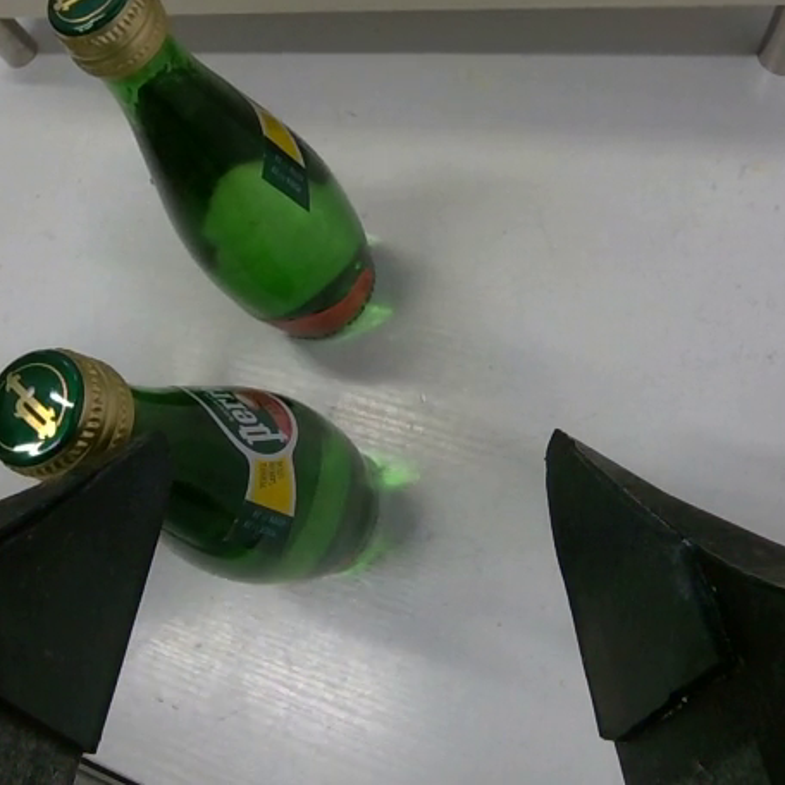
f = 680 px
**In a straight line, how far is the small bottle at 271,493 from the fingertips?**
55 mm

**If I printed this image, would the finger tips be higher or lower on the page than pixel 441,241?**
Lower

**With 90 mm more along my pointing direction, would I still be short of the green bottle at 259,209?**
Yes

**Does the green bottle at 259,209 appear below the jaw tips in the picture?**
No

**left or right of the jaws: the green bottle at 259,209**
Left

